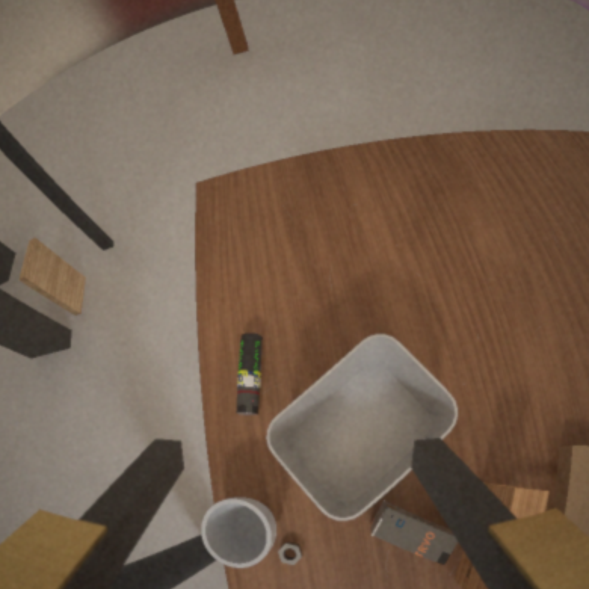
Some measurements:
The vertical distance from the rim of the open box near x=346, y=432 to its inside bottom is 0.069 meters.
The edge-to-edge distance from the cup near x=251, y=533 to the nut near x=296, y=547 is 0.009 meters.
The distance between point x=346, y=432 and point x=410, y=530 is 0.090 meters.
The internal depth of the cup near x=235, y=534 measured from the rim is 0.040 meters.
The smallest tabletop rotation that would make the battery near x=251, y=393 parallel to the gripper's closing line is 89°.
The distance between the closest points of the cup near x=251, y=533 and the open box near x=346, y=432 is 0.037 meters.
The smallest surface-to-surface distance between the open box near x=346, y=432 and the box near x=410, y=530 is 0.013 meters.
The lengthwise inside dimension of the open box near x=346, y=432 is 0.098 meters.
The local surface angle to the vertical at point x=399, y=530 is 90°.
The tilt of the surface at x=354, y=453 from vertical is 90°.
